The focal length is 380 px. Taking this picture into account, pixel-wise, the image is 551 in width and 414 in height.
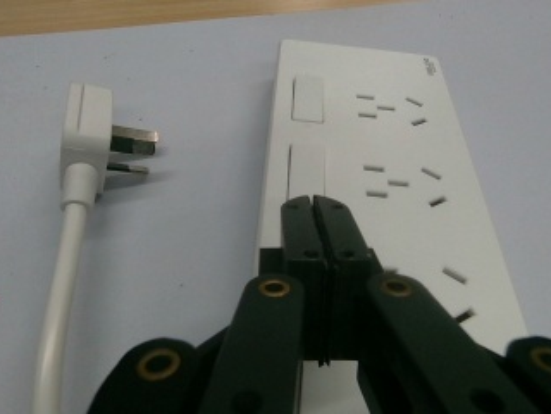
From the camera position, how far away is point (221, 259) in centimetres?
14.7

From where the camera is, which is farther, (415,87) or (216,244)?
(415,87)

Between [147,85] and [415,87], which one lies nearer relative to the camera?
[415,87]

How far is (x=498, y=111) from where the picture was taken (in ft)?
0.709

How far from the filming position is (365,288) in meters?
0.073

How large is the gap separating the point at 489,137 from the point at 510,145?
0.037 feet

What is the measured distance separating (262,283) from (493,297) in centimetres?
8.8

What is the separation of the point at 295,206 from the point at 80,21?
0.851 ft

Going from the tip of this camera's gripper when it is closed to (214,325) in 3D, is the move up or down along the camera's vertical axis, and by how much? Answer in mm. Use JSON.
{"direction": "down", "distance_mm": 34}

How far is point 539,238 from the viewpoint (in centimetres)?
16.6

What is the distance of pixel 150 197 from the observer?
0.161 meters

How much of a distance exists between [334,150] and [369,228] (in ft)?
0.124

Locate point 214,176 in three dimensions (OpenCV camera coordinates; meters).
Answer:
(-0.028, -0.014, 0.171)

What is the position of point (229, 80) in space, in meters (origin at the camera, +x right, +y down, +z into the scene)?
(-0.026, -0.072, 0.212)

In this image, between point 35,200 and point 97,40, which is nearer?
point 35,200

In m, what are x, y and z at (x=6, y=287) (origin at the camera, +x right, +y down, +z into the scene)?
(-0.098, 0.029, 0.133)

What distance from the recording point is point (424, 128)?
0.165 m

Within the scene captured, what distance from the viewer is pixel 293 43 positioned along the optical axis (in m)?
0.195

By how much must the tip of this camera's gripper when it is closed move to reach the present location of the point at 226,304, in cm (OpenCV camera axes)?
(-2.7, 2.8, 2.3)

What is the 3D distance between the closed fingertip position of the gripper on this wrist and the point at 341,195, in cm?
3.2

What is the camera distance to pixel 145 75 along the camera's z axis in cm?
20.9

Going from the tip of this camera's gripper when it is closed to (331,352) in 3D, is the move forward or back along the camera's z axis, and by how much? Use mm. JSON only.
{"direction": "back", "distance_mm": 35}

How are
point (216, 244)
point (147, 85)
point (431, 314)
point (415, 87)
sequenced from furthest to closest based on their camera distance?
point (147, 85) → point (415, 87) → point (216, 244) → point (431, 314)

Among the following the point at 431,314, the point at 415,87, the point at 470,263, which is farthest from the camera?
the point at 415,87

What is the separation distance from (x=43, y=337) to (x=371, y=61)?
182 mm

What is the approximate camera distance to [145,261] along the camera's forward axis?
144 millimetres
